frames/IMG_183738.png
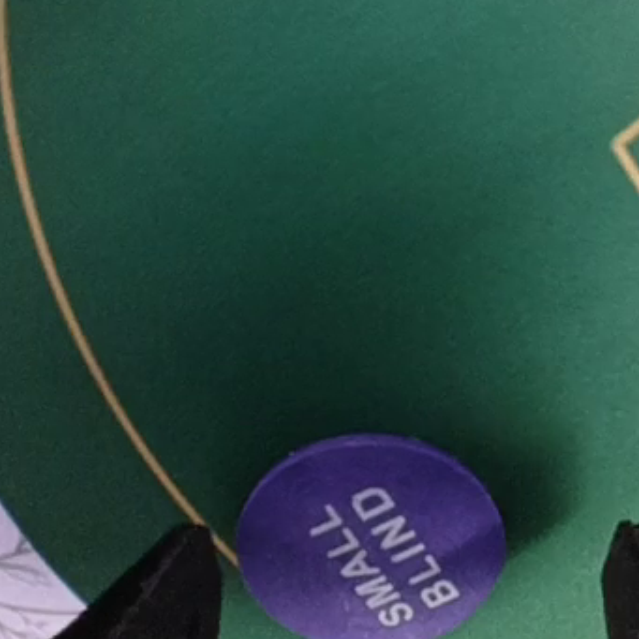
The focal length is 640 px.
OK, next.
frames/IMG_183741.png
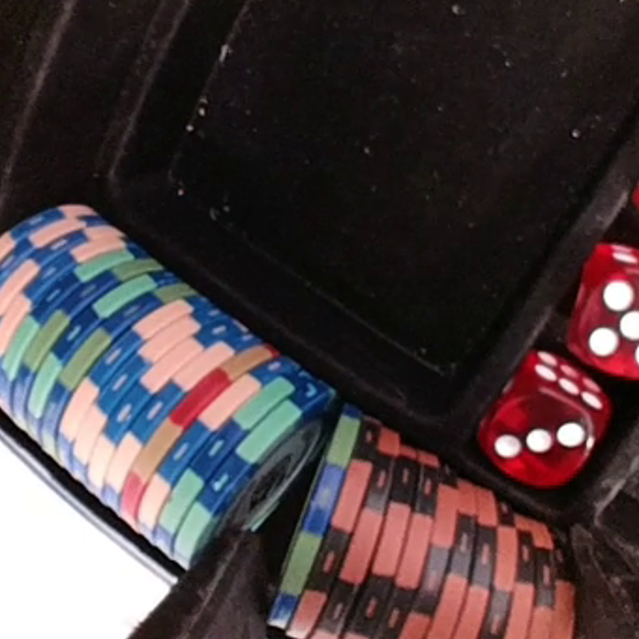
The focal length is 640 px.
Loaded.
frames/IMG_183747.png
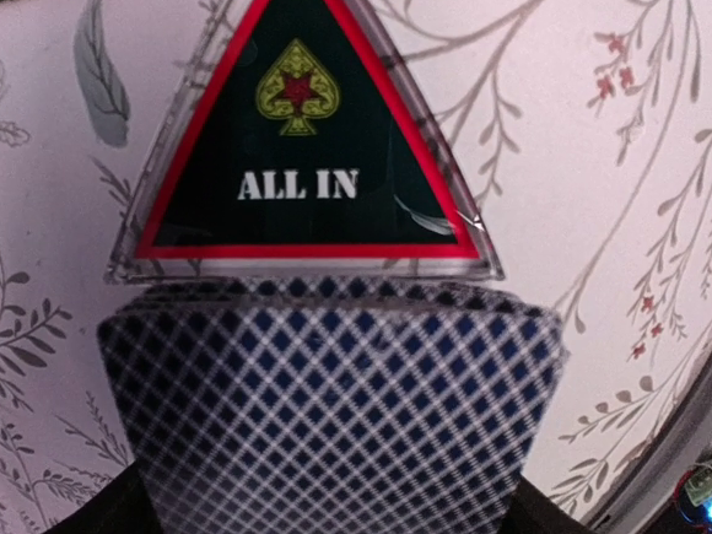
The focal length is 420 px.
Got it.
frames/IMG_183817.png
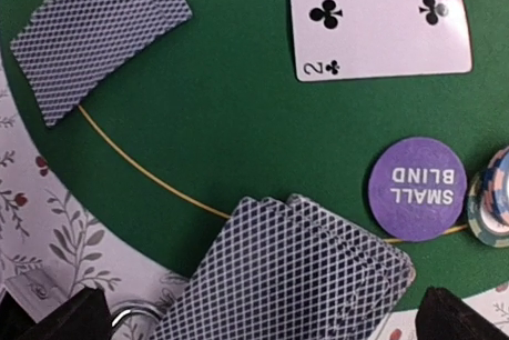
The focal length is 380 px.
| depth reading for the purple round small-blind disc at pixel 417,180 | 0.156 metres |
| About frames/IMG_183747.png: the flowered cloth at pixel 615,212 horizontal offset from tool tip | 0.059 metres to the right |
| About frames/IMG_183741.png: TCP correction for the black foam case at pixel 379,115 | 0.006 metres to the left, then 0.060 metres up |
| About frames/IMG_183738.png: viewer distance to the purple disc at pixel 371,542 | 0.099 metres |
